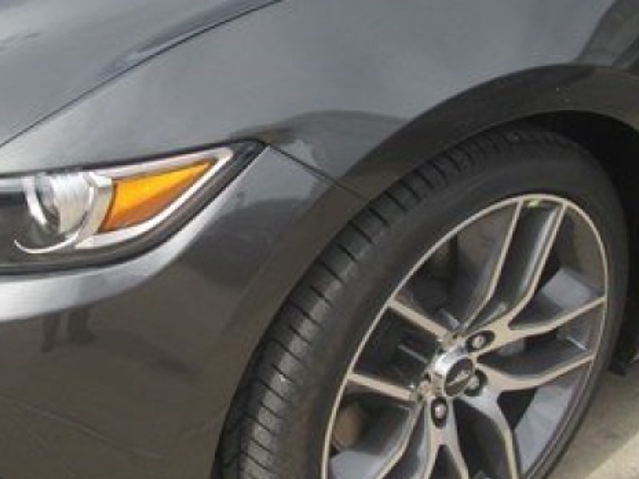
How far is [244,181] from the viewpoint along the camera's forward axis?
5.11 ft

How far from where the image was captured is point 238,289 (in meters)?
1.57

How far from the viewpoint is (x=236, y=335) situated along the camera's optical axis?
62.5 inches

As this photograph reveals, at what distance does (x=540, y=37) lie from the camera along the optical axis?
71.0 inches

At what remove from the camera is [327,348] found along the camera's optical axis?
5.58ft

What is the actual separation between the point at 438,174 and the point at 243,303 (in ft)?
1.23

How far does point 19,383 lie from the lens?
1.52m

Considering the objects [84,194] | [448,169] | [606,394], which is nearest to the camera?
[84,194]

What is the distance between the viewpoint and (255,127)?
1.56 meters

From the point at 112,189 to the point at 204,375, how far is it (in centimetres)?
28

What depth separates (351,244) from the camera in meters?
1.69

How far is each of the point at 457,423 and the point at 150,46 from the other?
3.02 ft

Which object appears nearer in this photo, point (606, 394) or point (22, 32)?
point (22, 32)

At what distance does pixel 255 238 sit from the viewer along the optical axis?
156 centimetres

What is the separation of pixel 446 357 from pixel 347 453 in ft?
0.72

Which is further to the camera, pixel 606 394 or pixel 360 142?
pixel 606 394

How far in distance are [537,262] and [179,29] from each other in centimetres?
77

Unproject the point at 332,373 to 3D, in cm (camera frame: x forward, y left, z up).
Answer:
(173, -2, -19)

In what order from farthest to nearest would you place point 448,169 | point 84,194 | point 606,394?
point 606,394 → point 448,169 → point 84,194

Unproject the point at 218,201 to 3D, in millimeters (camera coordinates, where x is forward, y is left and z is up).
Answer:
(1546, 129, 48)

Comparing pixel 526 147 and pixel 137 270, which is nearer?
pixel 137 270

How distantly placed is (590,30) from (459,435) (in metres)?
0.73

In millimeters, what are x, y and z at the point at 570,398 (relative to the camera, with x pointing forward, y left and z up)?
(2260, -449, -285)
